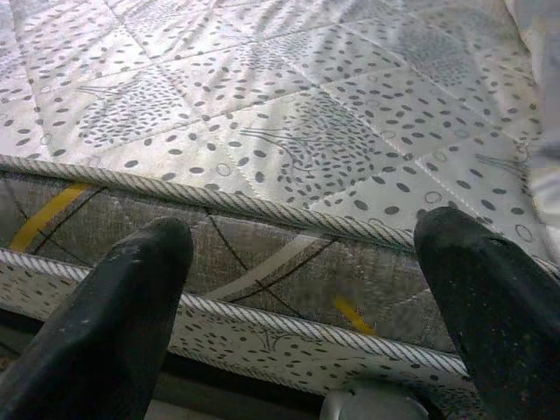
What distance is pixel (385,339) from the camera at? Roughly is fine. -> It's roughly 8 inches from the lens.
Can you tell how far pixel (127,218) is from the camera? Roughly is fine. -> It's about 9 inches away.
Estimate the camera's range to pixel (45,129). Roughly is fine. -> Roughly 10 inches from the viewpoint.
